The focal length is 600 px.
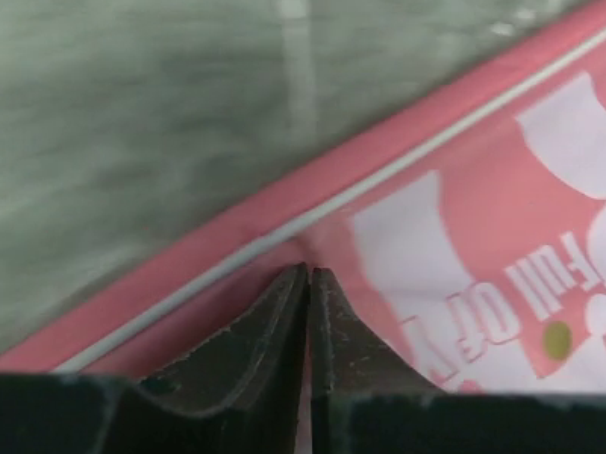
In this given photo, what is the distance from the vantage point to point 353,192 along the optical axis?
160 millimetres

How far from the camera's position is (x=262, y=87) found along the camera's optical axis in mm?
146

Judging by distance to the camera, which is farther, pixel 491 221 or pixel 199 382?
pixel 491 221

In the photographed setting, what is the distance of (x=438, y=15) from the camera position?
0.540 feet

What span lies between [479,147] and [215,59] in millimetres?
81

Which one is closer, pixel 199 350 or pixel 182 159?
pixel 199 350

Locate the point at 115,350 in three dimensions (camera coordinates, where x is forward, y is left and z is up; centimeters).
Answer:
(14.0, 4.3, -2.9)

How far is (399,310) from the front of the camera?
6.60 inches

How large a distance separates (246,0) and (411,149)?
0.197 feet

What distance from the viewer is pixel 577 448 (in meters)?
0.03

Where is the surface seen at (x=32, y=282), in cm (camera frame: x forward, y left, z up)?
(13.2, 5.9, -1.2)

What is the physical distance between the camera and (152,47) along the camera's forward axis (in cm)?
13.3

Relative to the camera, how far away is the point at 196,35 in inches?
5.39

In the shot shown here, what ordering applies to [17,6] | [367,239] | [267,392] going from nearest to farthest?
[267,392]
[17,6]
[367,239]

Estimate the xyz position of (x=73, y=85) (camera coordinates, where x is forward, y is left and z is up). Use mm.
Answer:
(128, 49, 30)

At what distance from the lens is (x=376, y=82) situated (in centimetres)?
16.0

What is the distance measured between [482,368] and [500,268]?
0.102ft

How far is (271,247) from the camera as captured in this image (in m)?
0.15

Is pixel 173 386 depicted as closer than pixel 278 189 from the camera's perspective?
Yes

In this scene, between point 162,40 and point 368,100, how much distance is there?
5.6 centimetres

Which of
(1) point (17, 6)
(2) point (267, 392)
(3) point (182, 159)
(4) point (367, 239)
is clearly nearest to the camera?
(2) point (267, 392)

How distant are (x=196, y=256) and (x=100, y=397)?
11.2cm
